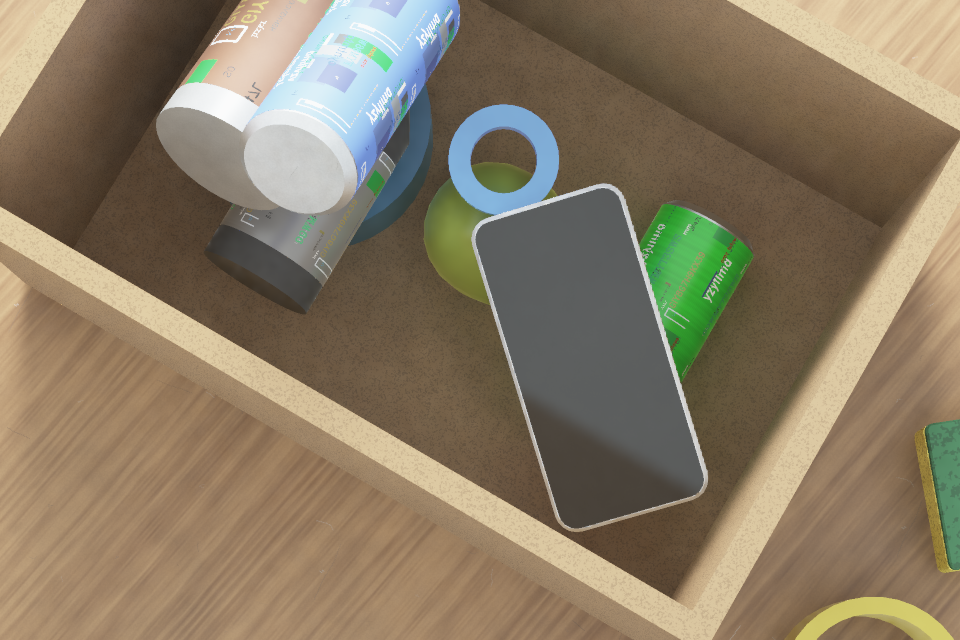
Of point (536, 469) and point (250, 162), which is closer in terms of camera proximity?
point (250, 162)

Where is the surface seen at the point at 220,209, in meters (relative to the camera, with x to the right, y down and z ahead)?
(-0.134, -0.057, 1.246)

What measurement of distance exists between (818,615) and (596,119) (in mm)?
281

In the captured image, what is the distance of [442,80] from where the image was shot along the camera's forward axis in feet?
4.120

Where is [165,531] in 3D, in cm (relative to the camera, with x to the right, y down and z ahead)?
(-16.0, 10.7, 122.4)

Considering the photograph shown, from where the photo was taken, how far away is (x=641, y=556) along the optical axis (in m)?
1.219

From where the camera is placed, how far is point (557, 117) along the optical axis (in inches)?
49.32

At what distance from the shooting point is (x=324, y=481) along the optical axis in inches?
48.34

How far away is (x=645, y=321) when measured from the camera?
1.140m

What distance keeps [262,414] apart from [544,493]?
157 millimetres

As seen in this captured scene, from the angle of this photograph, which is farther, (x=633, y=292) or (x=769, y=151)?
(x=769, y=151)

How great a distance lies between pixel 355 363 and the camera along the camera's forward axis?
123.4cm

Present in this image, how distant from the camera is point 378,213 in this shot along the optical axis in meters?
1.198

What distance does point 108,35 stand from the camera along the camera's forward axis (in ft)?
3.604

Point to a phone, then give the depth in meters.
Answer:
(590, 358), 1.144 meters

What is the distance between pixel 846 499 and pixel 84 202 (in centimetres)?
41.4

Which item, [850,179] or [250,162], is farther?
[850,179]

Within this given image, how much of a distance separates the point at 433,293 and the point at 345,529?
129mm
